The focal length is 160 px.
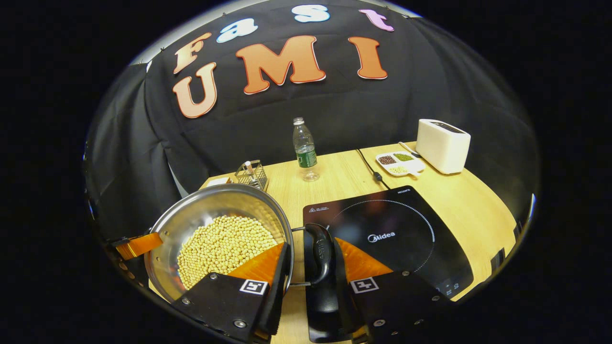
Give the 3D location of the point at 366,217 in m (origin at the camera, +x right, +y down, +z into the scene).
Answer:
(0.114, 0.092, 0.270)

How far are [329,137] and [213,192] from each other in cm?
54.7

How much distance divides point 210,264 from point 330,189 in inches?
14.88

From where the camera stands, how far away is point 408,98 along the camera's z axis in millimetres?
534

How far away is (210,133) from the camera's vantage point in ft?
1.938

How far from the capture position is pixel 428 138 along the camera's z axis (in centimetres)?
38.1

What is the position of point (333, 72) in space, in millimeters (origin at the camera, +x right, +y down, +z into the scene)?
(107, -484, 485)

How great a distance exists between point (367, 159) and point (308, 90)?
0.397 m

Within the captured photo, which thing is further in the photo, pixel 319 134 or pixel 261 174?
pixel 319 134

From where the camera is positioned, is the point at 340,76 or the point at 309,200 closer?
the point at 309,200

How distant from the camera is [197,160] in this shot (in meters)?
0.646

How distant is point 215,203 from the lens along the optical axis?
261 millimetres

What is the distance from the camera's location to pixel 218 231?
0.242m

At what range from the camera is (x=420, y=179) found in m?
0.366

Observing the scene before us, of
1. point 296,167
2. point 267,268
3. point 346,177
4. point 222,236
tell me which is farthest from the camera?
point 296,167

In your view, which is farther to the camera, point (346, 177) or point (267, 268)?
point (346, 177)

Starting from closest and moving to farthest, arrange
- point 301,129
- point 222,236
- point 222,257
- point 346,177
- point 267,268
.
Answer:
1. point 267,268
2. point 222,257
3. point 222,236
4. point 301,129
5. point 346,177

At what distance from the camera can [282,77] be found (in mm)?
492

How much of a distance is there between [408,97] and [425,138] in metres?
0.332

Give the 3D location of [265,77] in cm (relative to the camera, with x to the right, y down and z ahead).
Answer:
(-17.1, -46.0, 48.6)

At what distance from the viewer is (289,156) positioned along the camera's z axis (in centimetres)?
71.2

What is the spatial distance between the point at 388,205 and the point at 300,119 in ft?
1.102

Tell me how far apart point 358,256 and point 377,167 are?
437mm
